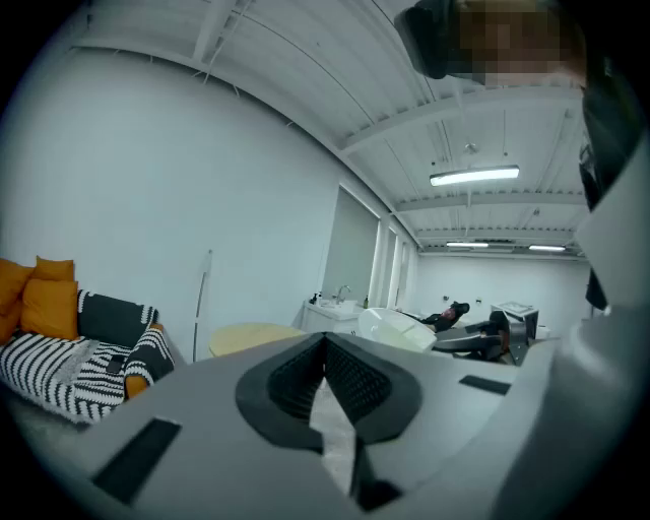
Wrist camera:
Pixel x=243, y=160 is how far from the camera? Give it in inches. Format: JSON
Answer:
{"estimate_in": 43.2}
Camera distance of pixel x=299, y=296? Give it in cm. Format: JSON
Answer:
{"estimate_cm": 158.2}
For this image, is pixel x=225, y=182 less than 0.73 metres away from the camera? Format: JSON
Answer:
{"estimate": false}
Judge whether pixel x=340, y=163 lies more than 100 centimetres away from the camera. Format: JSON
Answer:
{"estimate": true}
